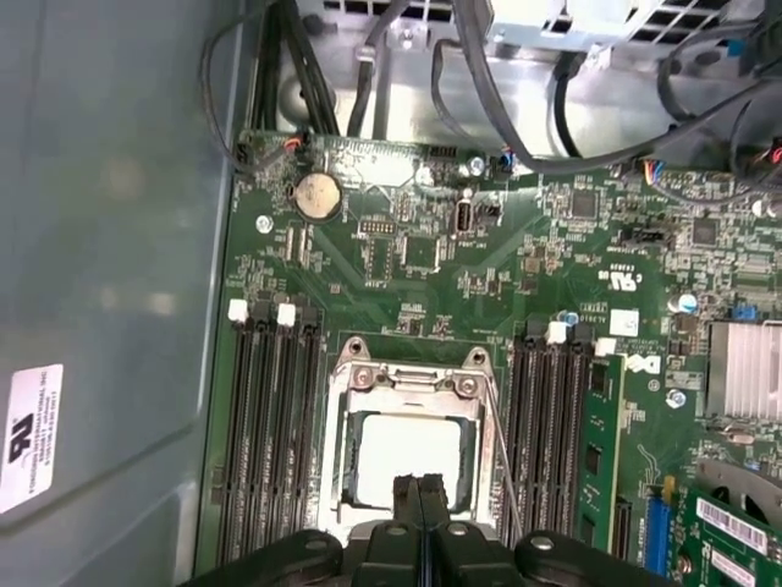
**On the screen, to get to the cpu, which vertical direction does the round coin battery need to take?**
down

**Does the round coin battery come in narrower than 1.4 inches?**
yep

